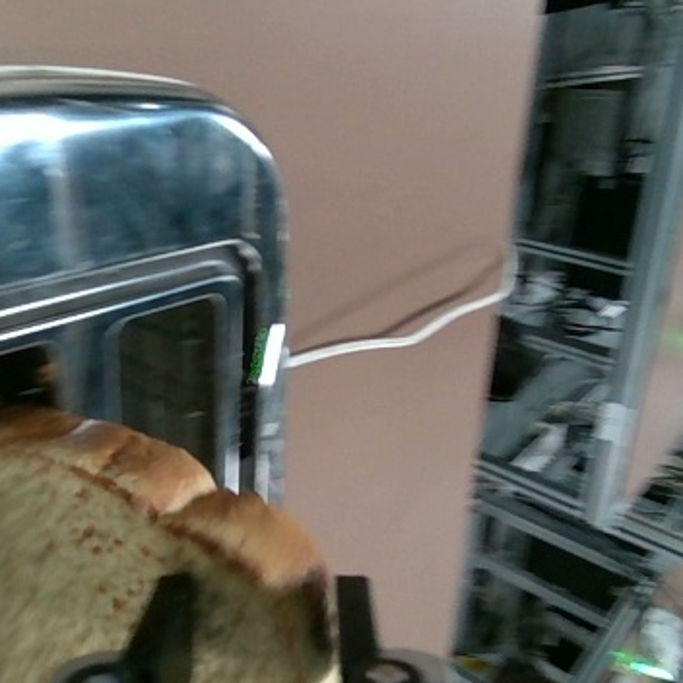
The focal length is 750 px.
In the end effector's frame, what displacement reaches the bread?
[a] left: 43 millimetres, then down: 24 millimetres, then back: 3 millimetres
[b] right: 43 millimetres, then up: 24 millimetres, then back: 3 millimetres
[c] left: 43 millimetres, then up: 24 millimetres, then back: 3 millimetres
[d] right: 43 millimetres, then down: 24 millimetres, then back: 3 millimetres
[c] left: 43 millimetres, then up: 24 millimetres, then back: 3 millimetres
